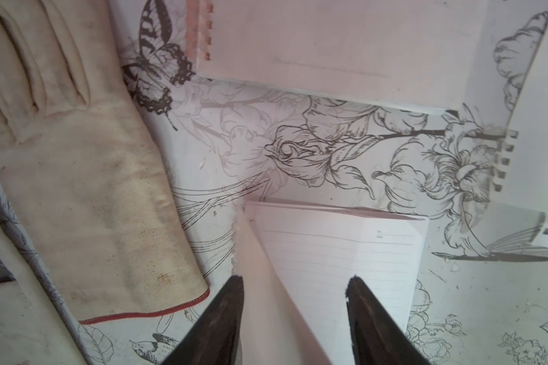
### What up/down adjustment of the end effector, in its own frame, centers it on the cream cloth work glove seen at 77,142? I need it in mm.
32 mm up

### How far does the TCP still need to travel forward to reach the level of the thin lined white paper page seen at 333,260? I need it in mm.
approx. 70 mm

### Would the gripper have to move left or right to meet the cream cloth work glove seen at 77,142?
left

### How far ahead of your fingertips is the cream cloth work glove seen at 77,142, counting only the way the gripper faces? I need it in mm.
approx. 80 mm

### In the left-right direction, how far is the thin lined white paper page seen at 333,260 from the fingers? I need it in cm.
3.1 cm to the right

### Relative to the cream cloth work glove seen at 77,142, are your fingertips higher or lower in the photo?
lower

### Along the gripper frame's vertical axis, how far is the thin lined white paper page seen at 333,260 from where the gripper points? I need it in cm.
6.4 cm down

